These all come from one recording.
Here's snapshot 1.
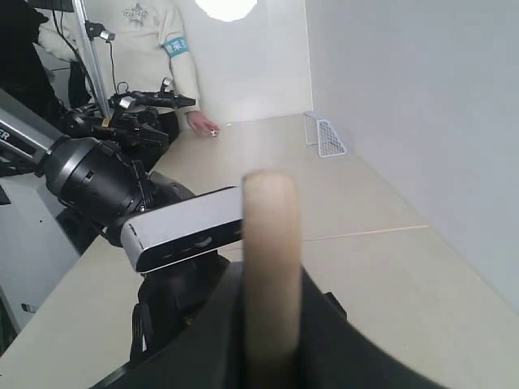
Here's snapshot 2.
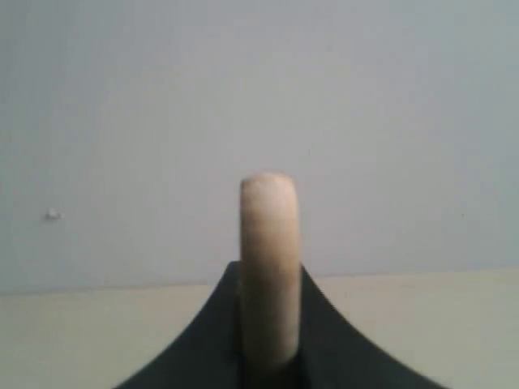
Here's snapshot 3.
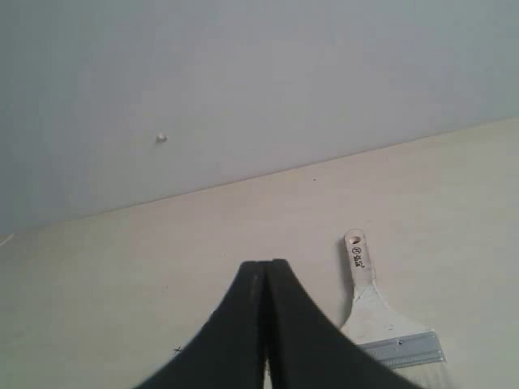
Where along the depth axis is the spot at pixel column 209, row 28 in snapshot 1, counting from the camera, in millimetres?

1860 millimetres

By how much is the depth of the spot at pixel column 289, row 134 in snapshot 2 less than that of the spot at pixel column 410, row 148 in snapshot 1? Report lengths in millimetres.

304 millimetres

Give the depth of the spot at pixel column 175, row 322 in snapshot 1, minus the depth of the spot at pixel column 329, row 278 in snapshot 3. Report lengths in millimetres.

-206 millimetres

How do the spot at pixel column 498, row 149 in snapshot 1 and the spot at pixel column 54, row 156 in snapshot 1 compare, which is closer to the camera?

the spot at pixel column 54, row 156 in snapshot 1

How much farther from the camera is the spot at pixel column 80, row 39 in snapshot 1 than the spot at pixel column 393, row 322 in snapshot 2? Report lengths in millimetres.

937 millimetres

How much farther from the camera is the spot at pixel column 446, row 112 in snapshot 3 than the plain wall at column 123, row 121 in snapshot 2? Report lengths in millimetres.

104 millimetres

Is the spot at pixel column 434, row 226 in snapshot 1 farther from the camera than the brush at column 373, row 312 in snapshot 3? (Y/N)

Y

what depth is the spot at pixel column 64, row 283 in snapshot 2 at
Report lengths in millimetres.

596 millimetres

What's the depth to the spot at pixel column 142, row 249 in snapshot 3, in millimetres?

654 millimetres

